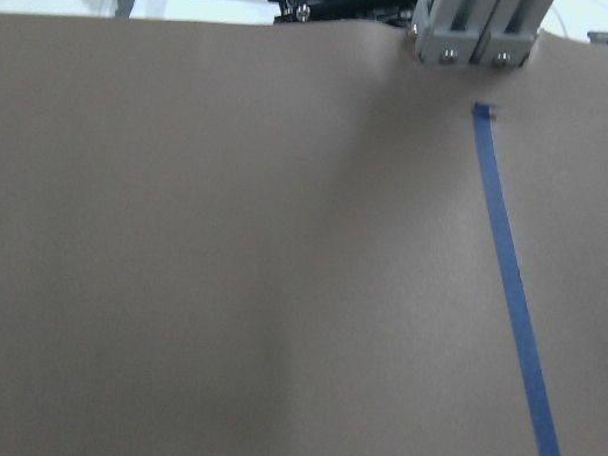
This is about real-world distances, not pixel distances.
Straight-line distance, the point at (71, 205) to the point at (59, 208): 6 millimeters.
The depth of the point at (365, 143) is 320 millimeters.
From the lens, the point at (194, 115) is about 320 millimeters away.
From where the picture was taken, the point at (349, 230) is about 291 millimeters away.
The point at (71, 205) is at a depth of 285 millimeters.
